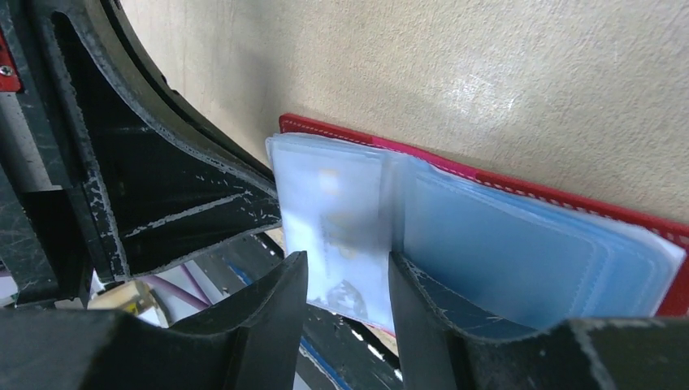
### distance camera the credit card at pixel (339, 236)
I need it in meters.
0.155 meters

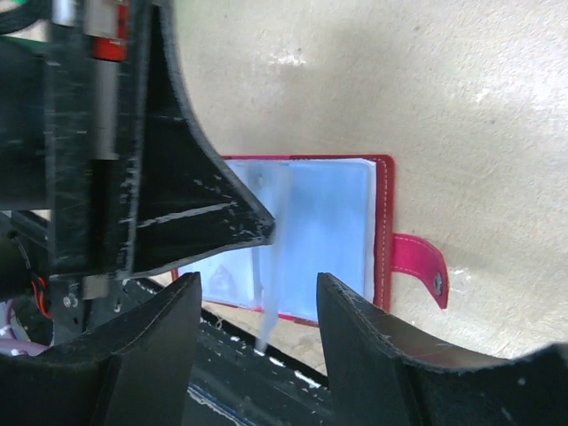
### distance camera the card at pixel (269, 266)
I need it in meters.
0.238 meters

